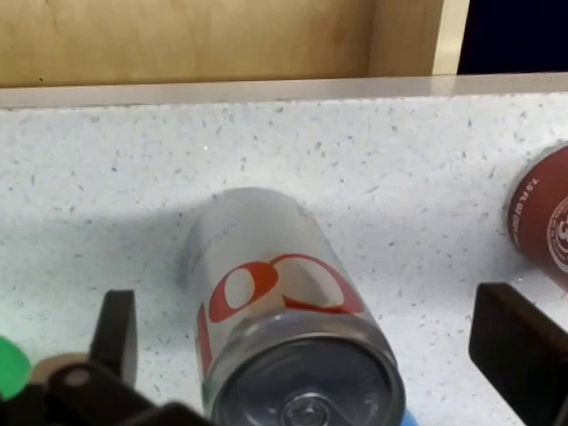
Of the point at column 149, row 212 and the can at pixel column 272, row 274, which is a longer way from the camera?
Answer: the point at column 149, row 212
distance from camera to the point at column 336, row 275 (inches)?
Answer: roughly 8.0 inches
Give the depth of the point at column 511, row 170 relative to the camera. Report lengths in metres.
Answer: roughly 0.282 metres
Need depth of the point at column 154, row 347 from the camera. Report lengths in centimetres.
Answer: roughly 28.1 centimetres
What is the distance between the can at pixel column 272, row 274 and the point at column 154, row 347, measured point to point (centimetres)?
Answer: roughly 11.0 centimetres
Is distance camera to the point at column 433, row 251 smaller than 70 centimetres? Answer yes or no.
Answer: yes
